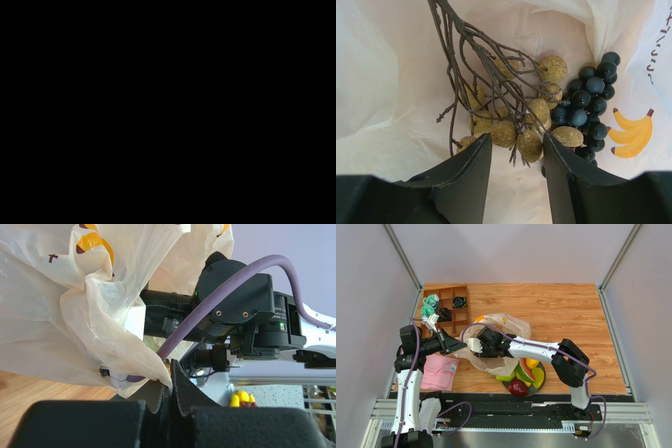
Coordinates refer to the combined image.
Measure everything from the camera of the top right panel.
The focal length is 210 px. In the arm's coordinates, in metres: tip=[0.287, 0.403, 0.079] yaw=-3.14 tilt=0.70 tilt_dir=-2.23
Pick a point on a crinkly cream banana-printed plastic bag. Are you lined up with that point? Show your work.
Crinkly cream banana-printed plastic bag: at (370, 73)
Where the gripper would land if lowered straight down: (508, 135)
Error right in the picture ≈ -0.086 m
Error up in the picture ≈ 0.046 m
Picture right, in the arm's axes = (cos(yaw), sin(yaw)) = (cos(-3.14), sin(-3.14)) = (-1.000, -0.002)
Picture up, in the arm's axes = (-sin(yaw), cos(yaw)) = (0.002, -1.000)
Move = error right × picture right + error up × picture up = -0.086 × (-1.000, -0.002) + 0.046 × (0.002, -1.000) = (0.086, -0.046) m
Target = tip + move = (0.287, 0.403) + (0.086, -0.046) = (0.373, 0.357) m
Length of the move = √(0.086² + (-0.046)²) = 0.098 m
Lined up (within 0.02 m)? 0.098 ≥ 0.02, so no
